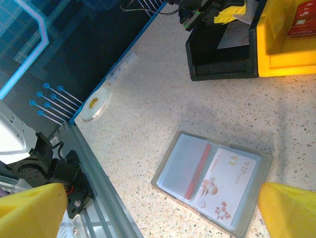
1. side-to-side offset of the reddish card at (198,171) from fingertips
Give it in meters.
Right 0.05 m
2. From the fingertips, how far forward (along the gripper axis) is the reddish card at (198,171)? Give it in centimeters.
15 cm
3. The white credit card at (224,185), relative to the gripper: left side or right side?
Right
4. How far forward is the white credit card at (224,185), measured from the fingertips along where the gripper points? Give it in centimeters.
12 cm
